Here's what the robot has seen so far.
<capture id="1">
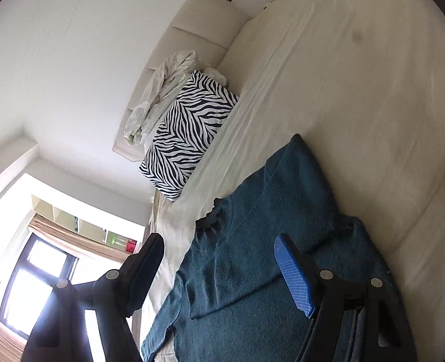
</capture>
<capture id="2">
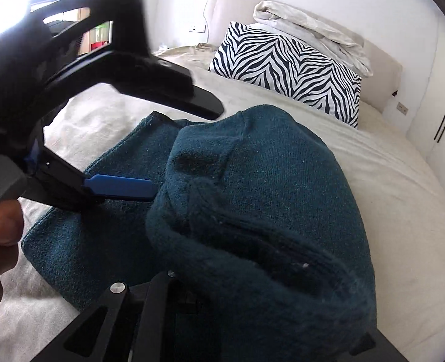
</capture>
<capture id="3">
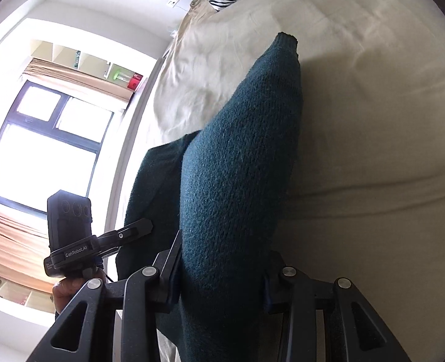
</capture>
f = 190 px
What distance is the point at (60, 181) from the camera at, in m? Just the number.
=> 2.11
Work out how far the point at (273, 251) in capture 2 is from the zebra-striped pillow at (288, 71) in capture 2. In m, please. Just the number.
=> 0.62
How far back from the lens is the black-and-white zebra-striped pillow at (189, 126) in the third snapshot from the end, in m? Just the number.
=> 0.74
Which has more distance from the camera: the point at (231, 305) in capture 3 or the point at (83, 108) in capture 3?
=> point at (83, 108) in capture 3
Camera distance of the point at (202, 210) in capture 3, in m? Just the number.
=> 0.09
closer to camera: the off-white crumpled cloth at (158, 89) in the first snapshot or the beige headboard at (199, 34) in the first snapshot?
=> off-white crumpled cloth
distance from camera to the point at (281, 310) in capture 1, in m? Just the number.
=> 0.17
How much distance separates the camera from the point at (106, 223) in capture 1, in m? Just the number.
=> 2.41
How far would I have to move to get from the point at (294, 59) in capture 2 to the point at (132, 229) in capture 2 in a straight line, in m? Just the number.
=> 0.68
